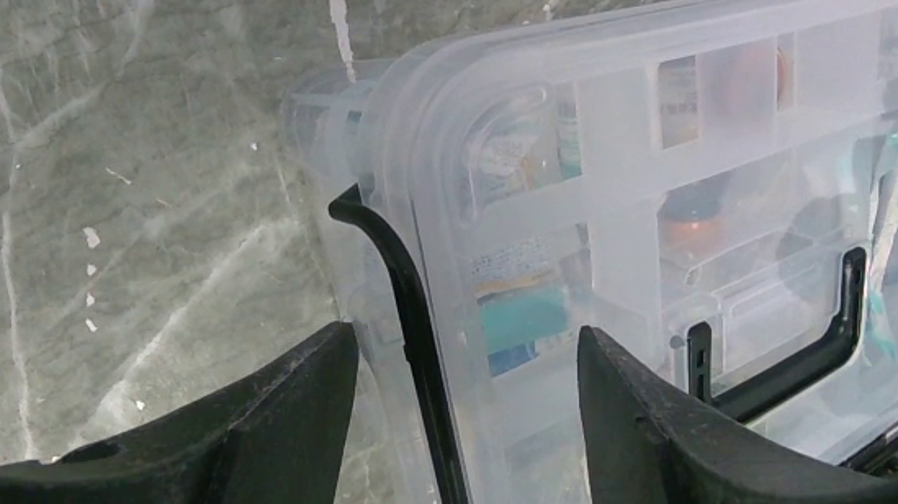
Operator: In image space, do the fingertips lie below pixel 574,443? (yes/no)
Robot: No
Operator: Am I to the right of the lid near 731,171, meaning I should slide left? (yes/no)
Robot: No
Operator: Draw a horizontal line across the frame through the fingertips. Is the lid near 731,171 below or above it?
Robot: Above
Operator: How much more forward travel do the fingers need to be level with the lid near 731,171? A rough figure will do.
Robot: 43mm
